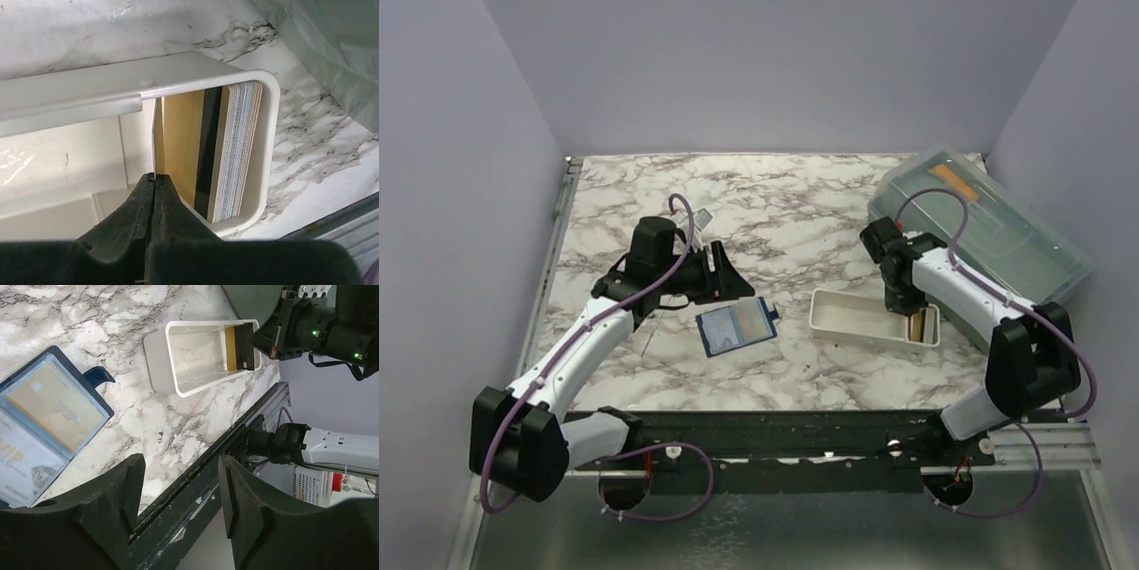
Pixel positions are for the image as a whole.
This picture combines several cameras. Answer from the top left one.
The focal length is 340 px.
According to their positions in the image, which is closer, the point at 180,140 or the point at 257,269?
the point at 257,269

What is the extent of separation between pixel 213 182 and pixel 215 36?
8.8cm

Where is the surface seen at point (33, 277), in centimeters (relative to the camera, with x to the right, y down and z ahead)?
(-1.4, 1.2, 3.1)

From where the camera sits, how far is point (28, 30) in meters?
0.165

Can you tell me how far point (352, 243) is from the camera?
1.278 ft

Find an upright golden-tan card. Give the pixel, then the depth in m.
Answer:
(181,143), 0.206 m

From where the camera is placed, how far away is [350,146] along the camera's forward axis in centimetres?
30.9

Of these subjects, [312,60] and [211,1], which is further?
[312,60]

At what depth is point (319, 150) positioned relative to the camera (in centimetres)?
29.6

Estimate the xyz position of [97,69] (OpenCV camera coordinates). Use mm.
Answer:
(-49, -39, 179)

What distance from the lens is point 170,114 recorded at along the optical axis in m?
0.209

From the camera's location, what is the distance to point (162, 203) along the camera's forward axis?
0.348ft

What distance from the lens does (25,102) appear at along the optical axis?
132 mm

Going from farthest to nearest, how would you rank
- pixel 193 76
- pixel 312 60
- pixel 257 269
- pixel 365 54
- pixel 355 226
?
pixel 355 226 > pixel 312 60 > pixel 193 76 > pixel 365 54 > pixel 257 269

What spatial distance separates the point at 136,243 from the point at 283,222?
10.84 inches

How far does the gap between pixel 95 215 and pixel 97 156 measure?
38mm

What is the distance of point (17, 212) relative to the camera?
20.6cm

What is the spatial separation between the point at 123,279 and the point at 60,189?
17.6 centimetres
